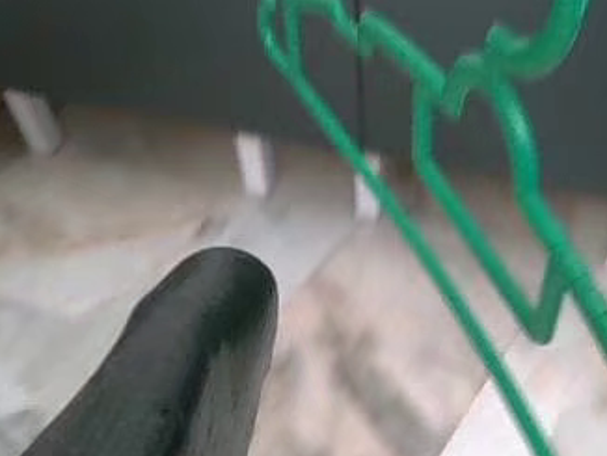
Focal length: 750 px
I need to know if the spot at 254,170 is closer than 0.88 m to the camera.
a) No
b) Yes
a
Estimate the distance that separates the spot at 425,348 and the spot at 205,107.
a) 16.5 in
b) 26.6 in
a
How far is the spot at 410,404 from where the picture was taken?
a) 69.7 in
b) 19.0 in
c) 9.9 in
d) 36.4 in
d
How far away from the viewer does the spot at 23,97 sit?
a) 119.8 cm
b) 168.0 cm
a
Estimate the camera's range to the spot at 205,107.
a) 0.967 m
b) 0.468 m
a
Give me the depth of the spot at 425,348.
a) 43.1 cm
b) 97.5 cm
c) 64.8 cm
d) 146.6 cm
b
